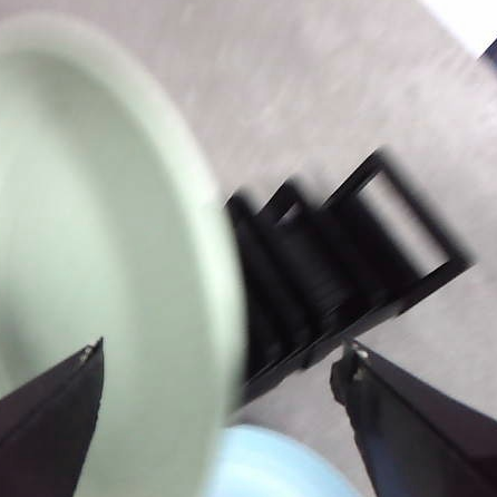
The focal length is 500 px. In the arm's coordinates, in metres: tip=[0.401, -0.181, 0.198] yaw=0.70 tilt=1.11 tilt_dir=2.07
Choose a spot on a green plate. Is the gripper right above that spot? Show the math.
Green plate: pixel (70, 243)
Going straight down, the gripper lands at: (211, 371)
Offset right in the picture ≈ -0.045 m
Offset up in the picture ≈ 0.075 m
Picture right, in the arm's axes = (cos(yaw), sin(yaw)) = (cos(0.70), sin(0.70)) = (0.765, 0.644)
Picture up, in the arm's axes = (-sin(yaw), cos(yaw)) = (-0.644, 0.765)
Move = offset right × picture right + offset up × picture up = -0.045 × (0.765, 0.644) + 0.075 × (-0.644, 0.765) = (-0.083, 0.028) m
New position = tip + move = (0.401, -0.181) + (-0.083, 0.028) = (0.318, -0.153) m
Length of the move = √((-0.083)² + 0.028²) = 0.088 m
Lined up (within 0.02 m)? 0.088 ≥ 0.02, so no
